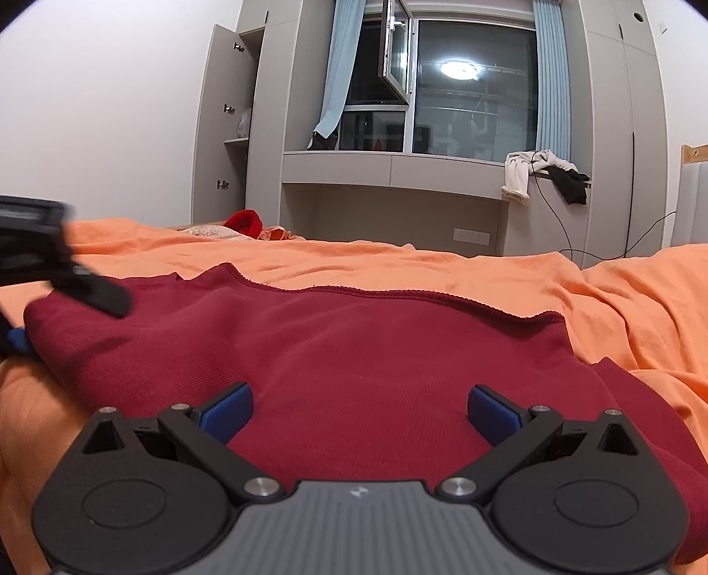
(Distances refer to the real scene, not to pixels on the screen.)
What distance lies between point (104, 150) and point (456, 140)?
7.621 ft

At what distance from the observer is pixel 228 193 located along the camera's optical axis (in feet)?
7.335

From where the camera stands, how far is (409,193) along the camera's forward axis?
220.6cm

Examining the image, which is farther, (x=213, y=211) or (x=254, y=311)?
(x=213, y=211)

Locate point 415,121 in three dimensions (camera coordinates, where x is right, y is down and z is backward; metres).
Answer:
(0.455, -1.266, -2.305)

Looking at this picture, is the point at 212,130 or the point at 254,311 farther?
the point at 212,130

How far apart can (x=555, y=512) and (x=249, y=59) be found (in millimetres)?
2806

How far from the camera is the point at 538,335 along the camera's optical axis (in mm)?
257

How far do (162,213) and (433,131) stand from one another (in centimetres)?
197.8

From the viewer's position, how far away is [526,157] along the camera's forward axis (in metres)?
1.589

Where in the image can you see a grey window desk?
[393, 171]

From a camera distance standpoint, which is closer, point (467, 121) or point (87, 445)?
point (87, 445)

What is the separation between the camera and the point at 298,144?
2.039m

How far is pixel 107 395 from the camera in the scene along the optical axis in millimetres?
139

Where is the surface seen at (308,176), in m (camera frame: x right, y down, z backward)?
(-0.267, -0.662, -1.914)

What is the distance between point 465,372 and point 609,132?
1.931m

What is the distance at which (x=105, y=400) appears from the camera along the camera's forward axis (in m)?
0.137

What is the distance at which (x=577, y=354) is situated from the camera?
0.826 ft
